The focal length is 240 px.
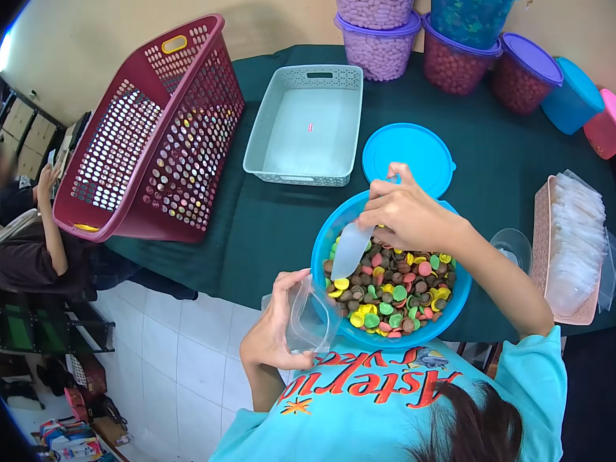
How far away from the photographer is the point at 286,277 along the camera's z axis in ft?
0.844

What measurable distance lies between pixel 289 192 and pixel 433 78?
0.491m

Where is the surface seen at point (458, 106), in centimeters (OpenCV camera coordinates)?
(38.5, -32.4, 48.0)

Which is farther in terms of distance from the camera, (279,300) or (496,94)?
(496,94)

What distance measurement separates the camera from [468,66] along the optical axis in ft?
1.236

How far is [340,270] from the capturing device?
29.6cm

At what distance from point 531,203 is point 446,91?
36.9 centimetres

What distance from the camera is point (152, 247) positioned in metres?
0.606

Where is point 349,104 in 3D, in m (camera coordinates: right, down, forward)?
(0.098, -0.315, 0.542)

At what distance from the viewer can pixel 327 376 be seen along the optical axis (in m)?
0.224

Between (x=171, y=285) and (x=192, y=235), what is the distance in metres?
0.802

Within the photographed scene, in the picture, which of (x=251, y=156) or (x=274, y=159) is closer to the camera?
(x=251, y=156)

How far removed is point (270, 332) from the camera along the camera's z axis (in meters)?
0.247

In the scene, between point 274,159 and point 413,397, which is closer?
point 413,397

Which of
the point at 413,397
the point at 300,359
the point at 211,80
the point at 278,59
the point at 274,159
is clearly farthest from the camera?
the point at 278,59

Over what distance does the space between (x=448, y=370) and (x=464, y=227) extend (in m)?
0.162

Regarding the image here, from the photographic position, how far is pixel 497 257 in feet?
0.651

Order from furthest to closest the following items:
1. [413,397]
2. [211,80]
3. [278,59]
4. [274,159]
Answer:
[278,59], [274,159], [211,80], [413,397]

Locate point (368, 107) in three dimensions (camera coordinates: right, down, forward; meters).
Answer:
(0.147, -0.309, 0.539)

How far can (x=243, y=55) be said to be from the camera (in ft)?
2.307

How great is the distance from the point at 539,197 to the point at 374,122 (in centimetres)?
44.4

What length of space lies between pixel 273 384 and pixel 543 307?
1.189 feet

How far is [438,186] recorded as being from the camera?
451 millimetres
